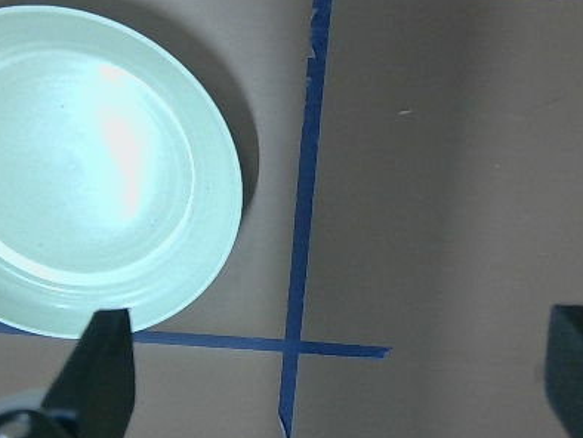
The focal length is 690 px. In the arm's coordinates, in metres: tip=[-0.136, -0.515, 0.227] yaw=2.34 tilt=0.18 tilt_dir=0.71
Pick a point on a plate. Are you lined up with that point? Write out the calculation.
Plate: at (58, 166)
Spot straight below the gripper: (322, 70)
Offset right in the picture ≈ -0.149 m
Offset up in the picture ≈ -0.052 m
Picture right, in the arm's axes = (cos(yaw), sin(yaw)) = (cos(2.34), sin(2.34)) = (-0.696, 0.718)
Picture up, in the arm's axes = (-sin(yaw), cos(yaw)) = (-0.718, -0.696)
Move = offset right · picture right + offset up · picture up = -0.149 · (-0.696, 0.718) + (-0.052) · (-0.718, -0.696) = (0.141, -0.071) m
New position = tip + move = (-0.136, -0.515) + (0.141, -0.071) = (0.005, -0.586) m
Distance to move = √(0.141² + (-0.071)²) = 0.158 m
Lined up (within 0.02 m)? 0.158 ≥ 0.02, so no
